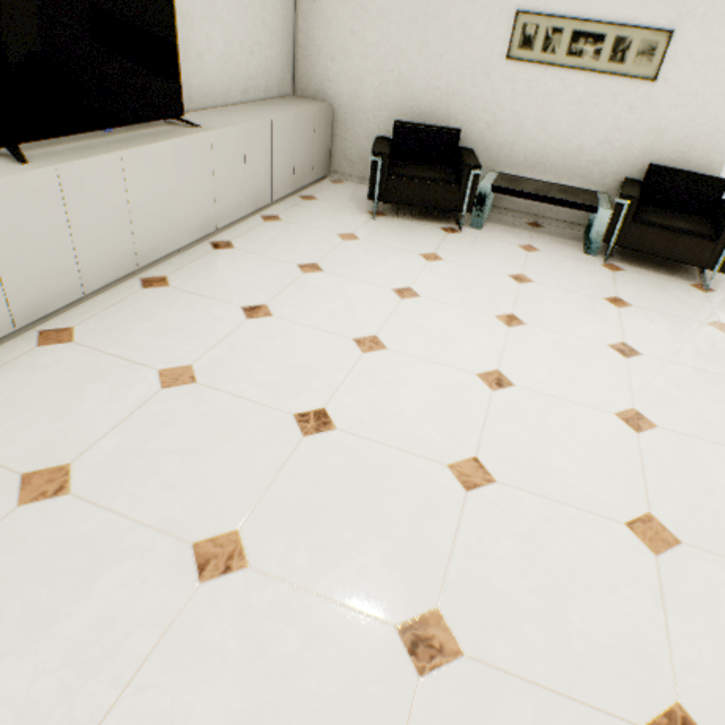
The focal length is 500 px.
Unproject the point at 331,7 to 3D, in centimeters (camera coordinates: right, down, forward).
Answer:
(-30, -359, 489)

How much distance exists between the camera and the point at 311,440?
90.2 inches

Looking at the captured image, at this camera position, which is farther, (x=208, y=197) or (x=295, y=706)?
(x=208, y=197)

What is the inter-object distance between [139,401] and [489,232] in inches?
142

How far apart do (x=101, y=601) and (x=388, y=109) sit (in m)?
5.06

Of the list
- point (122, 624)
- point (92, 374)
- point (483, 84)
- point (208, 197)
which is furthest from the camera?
point (483, 84)

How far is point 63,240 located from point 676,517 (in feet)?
10.8

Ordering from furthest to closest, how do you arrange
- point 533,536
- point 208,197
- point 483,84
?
point 483,84
point 208,197
point 533,536

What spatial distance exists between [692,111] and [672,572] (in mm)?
4270

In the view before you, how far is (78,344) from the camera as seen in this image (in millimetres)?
2714

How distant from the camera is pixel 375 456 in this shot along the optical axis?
2.25 metres

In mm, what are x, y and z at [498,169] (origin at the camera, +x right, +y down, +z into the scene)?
(1441, -2040, 5115)

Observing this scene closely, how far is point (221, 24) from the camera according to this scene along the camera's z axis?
4098 millimetres

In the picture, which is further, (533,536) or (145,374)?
(145,374)

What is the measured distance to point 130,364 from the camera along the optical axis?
261 centimetres

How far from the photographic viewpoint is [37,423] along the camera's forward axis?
2.24m

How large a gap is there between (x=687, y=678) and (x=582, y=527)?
0.56 meters

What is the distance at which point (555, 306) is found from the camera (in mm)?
3616

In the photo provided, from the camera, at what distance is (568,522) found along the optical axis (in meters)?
2.04

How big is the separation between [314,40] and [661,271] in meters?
4.16

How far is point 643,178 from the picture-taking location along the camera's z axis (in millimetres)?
4499

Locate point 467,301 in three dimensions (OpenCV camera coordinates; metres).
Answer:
(0.75, -0.44, 3.54)

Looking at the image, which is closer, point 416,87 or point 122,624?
point 122,624
